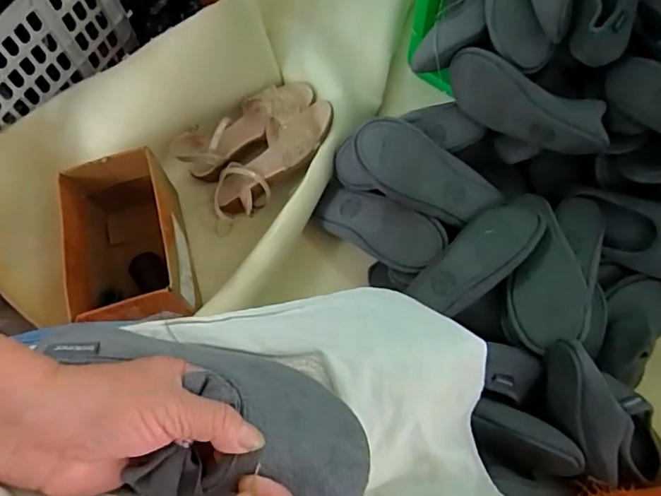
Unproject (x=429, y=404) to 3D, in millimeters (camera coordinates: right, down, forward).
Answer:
(73, 115, 388)

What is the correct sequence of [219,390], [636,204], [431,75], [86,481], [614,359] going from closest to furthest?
[86,481] < [219,390] < [614,359] < [636,204] < [431,75]

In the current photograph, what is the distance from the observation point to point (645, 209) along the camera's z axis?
77.9 centimetres

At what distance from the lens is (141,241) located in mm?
867

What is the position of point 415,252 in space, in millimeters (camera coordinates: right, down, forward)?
(124, 7, 773)

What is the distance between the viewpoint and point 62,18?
811mm

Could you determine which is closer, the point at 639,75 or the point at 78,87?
the point at 639,75

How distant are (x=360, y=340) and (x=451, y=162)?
0.47m

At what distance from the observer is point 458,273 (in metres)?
0.72

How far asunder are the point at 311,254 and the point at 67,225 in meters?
0.36

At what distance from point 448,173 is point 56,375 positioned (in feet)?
2.03

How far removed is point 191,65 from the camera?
33.11 inches

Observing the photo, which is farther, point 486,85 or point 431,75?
point 431,75

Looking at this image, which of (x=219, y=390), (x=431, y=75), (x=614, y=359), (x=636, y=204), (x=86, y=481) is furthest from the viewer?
(x=431, y=75)

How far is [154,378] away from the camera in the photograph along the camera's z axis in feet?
0.97

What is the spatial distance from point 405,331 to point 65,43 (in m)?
0.75

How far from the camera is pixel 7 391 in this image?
0.26 meters

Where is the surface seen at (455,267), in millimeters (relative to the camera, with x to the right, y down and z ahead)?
(171, 27, 725)

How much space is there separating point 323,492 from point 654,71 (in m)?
0.72

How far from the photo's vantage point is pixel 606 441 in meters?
0.63

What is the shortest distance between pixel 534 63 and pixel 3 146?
2.633ft

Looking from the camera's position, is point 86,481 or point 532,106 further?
point 532,106

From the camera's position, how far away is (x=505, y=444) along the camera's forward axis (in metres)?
0.68
